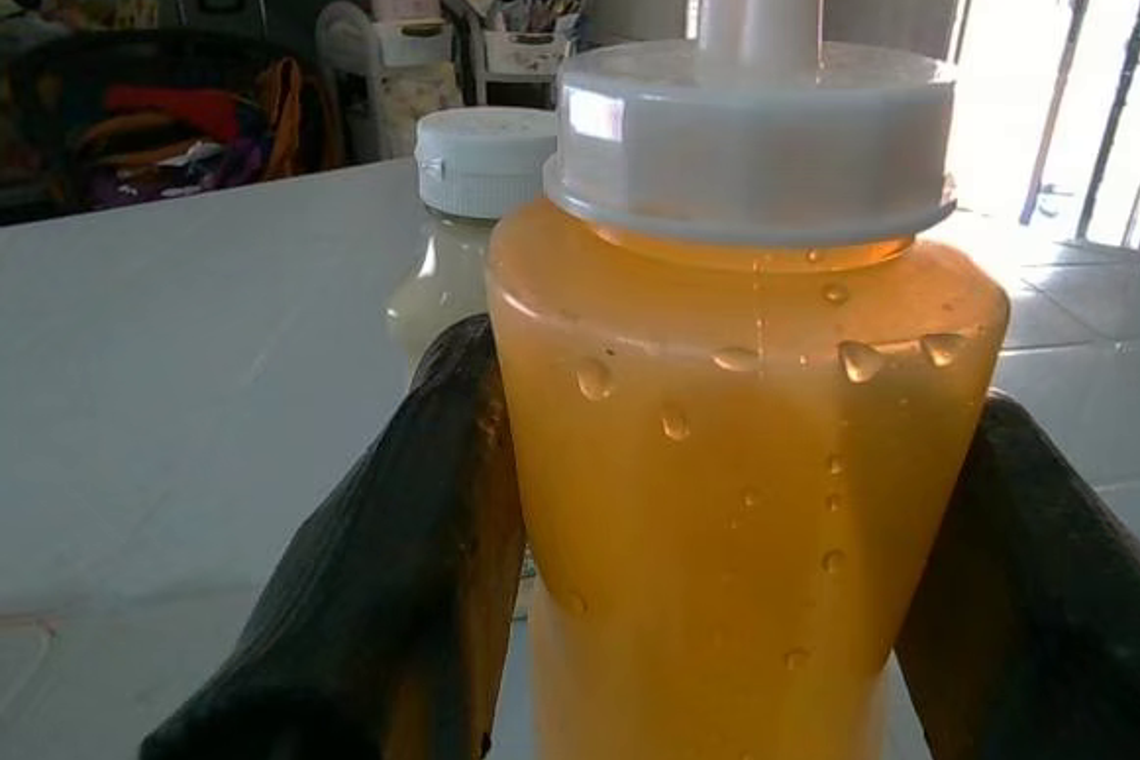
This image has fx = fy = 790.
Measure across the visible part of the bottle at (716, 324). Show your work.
Actual span ~ 4.3 cm
Edges: (495, 324), (1005, 324)
Span in the image = 1005 - 495 = 510 px
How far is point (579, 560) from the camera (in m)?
0.071
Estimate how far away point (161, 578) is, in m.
0.225
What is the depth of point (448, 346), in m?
0.079
